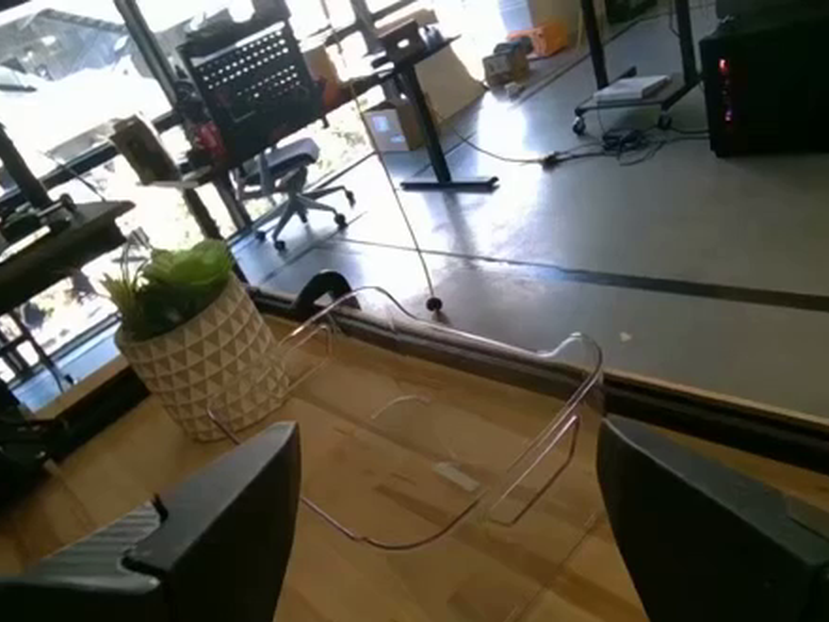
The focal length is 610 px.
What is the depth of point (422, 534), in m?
0.417
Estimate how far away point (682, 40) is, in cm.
343.1
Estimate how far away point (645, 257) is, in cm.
226.9
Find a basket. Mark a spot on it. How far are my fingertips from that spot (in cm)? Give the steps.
Where the fingertips would meet: pixel (457, 445), depth: about 10.9 cm
Basket: pixel (451, 479), depth: about 45.0 cm
Forward = object depth - fingertip depth = 45.0 - 10.9 = 34.1 cm
Right of the fingertips: about 2.9 cm
Down from the fingertips: about 8.4 cm
Total distance = sqrt(forward^2 + right^2 + down^2) = sqrt(34.1^2 + 2.9^2 + 8.4^2) = 35.2 cm
